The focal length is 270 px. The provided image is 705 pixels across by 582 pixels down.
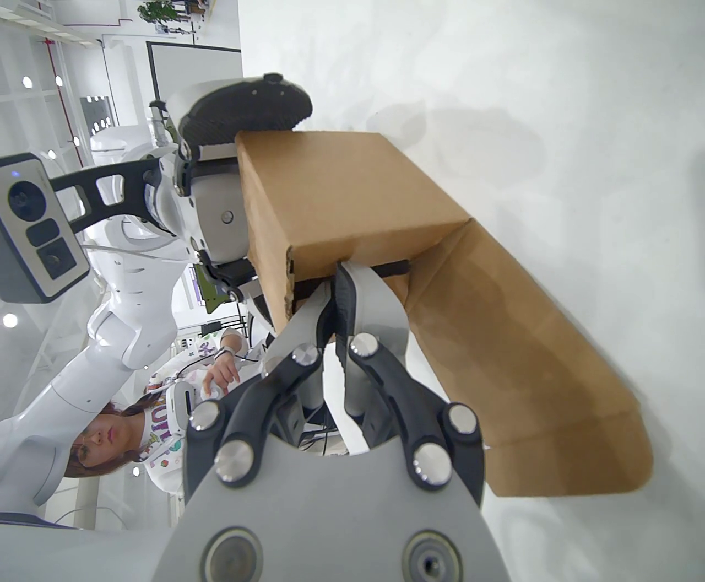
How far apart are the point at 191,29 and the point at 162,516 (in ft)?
24.094

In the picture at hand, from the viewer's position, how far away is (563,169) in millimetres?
75

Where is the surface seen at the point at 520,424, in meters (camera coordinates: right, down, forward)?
(0.073, 0.063, 0.103)

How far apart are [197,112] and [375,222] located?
0.083 metres

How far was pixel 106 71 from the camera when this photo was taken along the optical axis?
4.435 meters

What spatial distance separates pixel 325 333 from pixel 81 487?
527.3cm

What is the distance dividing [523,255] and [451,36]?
0.090 meters

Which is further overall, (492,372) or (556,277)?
(492,372)

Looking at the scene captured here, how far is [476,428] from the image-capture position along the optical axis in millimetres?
63

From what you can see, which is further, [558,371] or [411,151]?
[411,151]

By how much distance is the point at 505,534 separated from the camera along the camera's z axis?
120mm

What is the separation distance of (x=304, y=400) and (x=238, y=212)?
118 mm

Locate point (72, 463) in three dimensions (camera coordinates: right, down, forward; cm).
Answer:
(-68.2, 47.9, 58.1)

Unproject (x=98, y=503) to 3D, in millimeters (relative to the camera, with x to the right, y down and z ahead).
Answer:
(-3351, 3151, 3119)

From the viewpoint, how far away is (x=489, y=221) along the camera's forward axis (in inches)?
3.98

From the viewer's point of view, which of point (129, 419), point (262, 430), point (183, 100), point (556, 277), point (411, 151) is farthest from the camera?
point (129, 419)

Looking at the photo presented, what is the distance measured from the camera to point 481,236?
105mm

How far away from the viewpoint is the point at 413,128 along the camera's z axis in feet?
0.417

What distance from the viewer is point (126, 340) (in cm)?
38.9

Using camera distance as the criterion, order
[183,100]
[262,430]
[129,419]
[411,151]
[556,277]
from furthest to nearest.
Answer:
[129,419]
[411,151]
[183,100]
[556,277]
[262,430]

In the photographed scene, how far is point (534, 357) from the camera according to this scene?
93mm

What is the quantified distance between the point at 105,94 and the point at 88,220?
7121 mm

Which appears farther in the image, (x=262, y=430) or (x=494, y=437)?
(x=494, y=437)
